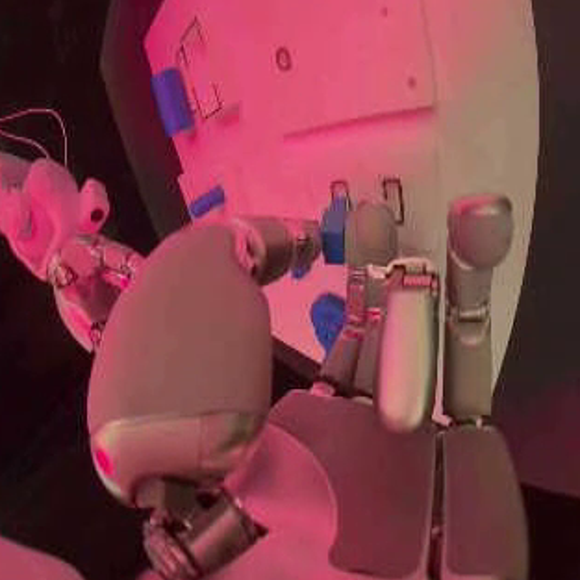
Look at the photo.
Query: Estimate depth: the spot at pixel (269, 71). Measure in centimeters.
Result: 14.7 cm
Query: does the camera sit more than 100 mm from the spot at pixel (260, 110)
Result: yes
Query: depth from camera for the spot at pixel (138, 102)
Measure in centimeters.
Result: 35.5 cm
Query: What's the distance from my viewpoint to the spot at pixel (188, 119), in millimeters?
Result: 235 mm
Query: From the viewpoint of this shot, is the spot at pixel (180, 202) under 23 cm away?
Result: no
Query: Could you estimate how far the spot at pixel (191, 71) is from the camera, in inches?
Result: 7.4 in
